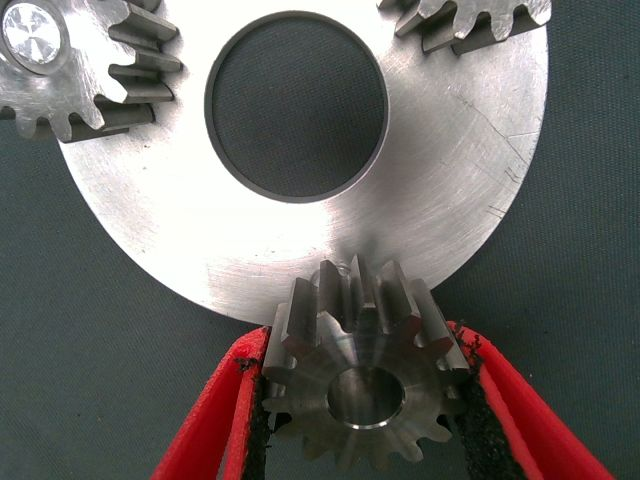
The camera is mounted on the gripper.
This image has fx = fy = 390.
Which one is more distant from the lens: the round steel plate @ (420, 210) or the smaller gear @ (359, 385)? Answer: Looks like the round steel plate.
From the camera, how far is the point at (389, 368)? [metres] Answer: Looks like 0.075 m.
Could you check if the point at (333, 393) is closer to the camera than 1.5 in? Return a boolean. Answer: false
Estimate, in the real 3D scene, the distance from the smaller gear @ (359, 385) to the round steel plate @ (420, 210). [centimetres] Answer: My estimate is 5.6 cm.
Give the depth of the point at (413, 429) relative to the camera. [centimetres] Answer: About 8.0 cm from the camera.
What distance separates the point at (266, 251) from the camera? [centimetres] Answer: About 11.9 cm.
